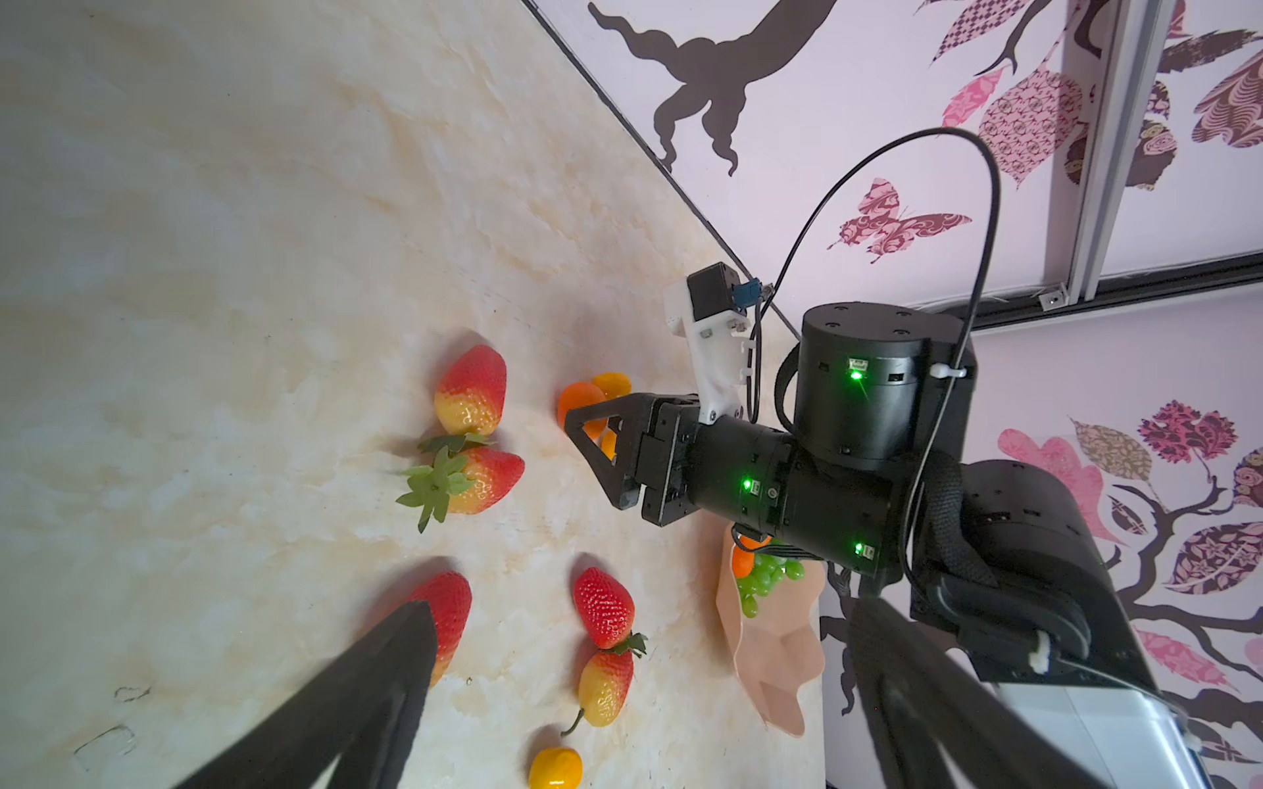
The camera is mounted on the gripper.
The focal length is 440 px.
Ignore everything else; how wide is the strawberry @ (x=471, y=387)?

around 37mm

